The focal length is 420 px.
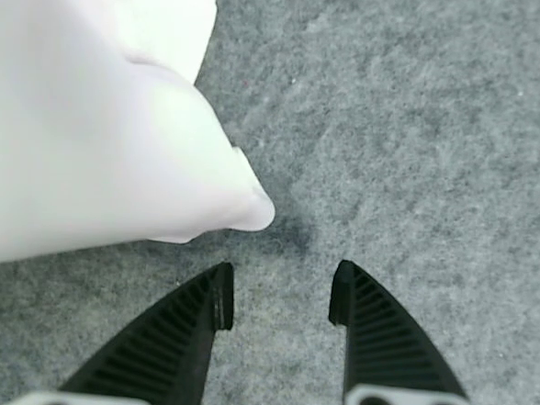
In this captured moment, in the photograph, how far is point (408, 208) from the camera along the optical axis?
13.9 cm

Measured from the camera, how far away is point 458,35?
0.13 meters

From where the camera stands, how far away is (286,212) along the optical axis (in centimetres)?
14.2

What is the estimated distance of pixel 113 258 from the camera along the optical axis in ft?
0.48

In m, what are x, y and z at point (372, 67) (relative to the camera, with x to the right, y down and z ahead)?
(0.033, -0.043, 0.132)

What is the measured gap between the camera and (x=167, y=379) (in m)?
0.08

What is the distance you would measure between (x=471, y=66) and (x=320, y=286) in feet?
0.28

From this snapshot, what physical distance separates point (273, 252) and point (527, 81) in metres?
0.10

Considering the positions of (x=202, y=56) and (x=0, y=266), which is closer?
(x=202, y=56)

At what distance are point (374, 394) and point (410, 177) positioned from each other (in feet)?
0.26

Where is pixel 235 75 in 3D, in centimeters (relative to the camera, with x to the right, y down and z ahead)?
(-1.1, -4.1, 13.5)

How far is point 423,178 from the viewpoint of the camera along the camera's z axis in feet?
0.45

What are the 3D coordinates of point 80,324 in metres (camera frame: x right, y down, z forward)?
(-0.069, 0.044, 0.153)

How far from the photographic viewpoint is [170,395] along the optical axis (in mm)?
81

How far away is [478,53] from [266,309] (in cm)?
10.8

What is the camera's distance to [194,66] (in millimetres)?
124

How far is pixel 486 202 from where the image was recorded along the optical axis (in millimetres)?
137

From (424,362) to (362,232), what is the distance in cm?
6.1

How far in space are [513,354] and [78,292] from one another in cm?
15.4
